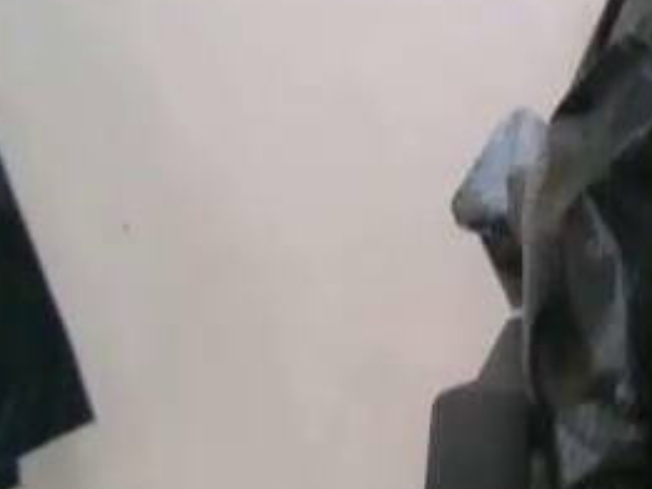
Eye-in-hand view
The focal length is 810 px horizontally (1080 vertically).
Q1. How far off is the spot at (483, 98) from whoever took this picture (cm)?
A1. 80.8 centimeters

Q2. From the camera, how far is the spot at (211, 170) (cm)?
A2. 56.9 centimeters

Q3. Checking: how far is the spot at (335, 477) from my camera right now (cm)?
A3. 61.3 centimeters

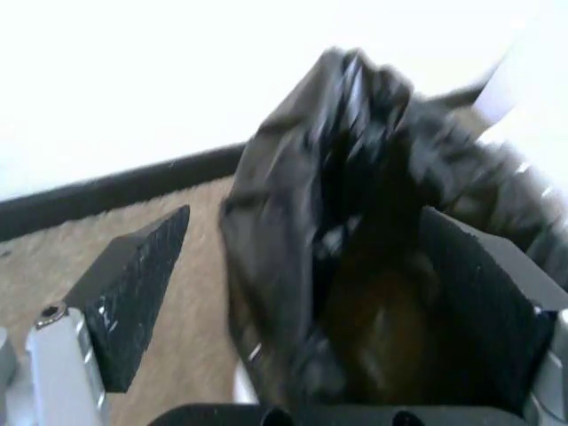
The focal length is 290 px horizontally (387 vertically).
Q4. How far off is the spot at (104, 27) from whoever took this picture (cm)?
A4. 30.2 centimeters

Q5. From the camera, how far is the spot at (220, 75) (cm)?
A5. 41.0 centimeters

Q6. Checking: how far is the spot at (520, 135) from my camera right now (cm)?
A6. 80.3 centimeters

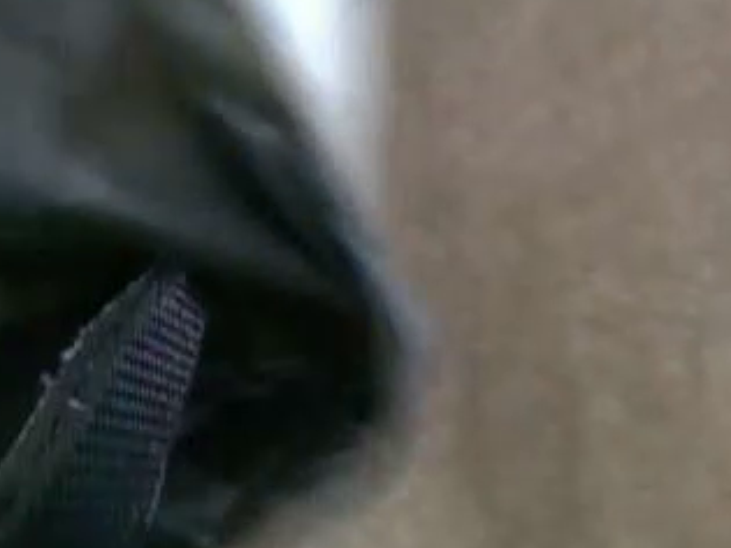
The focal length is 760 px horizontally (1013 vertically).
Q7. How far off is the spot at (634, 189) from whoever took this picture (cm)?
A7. 42.9 centimeters

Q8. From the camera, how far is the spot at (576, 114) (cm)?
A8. 46.8 centimeters

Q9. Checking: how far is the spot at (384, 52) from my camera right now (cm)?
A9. 60.5 centimeters

